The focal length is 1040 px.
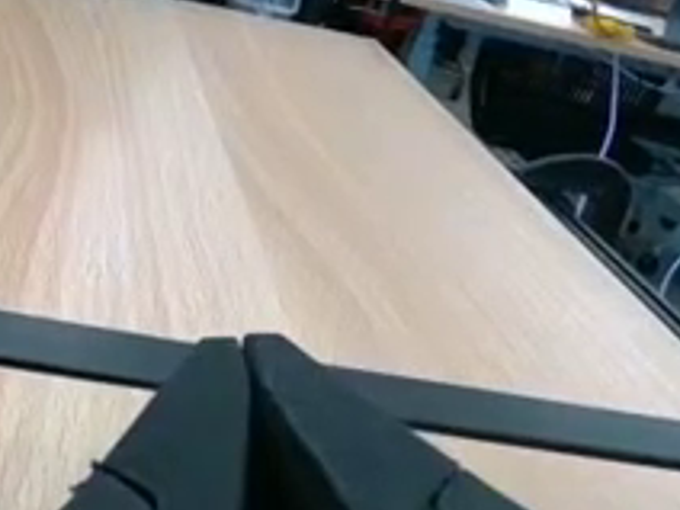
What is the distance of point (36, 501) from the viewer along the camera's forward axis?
0.13 meters

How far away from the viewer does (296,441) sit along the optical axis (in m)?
0.08

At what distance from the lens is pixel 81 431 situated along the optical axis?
148 mm

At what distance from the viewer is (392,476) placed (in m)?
0.07

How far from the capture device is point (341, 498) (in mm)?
71

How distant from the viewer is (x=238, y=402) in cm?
8.7
